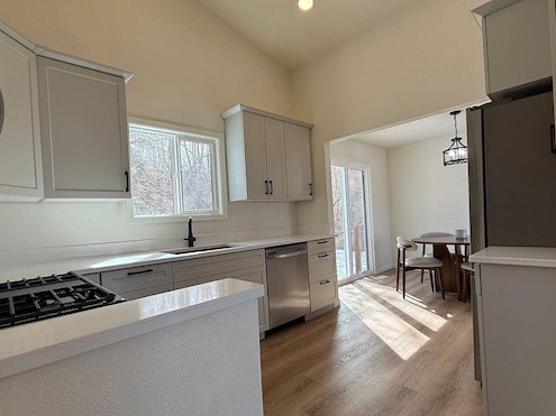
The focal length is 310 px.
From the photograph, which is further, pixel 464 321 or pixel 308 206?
pixel 308 206

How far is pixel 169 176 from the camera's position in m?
3.05

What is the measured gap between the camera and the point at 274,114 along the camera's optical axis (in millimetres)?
3607

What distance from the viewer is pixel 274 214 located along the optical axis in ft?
13.1

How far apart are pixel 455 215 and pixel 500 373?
16.3 ft

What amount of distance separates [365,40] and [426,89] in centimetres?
96

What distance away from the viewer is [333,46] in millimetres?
3863

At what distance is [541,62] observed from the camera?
1715mm

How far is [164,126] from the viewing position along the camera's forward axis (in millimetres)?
2959

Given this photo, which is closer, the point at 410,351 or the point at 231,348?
the point at 231,348

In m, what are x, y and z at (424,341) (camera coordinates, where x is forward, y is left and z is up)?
(2.71, -1.26, -1.17)

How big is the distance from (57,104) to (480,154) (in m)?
2.69

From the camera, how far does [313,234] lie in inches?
158

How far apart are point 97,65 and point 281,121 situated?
2018 millimetres

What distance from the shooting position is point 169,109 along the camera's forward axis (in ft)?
9.92

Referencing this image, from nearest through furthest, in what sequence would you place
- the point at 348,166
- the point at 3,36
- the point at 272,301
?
the point at 3,36
the point at 272,301
the point at 348,166

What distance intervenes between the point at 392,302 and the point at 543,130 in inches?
107

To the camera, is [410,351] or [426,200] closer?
[410,351]

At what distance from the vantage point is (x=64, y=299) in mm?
940

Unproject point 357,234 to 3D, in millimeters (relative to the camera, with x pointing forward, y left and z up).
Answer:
(5751, -1445, -509)

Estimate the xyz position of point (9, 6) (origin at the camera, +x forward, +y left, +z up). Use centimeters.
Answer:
(216, 191, 143)

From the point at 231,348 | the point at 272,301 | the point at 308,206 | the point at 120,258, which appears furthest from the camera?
the point at 308,206

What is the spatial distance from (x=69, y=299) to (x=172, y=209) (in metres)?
2.15
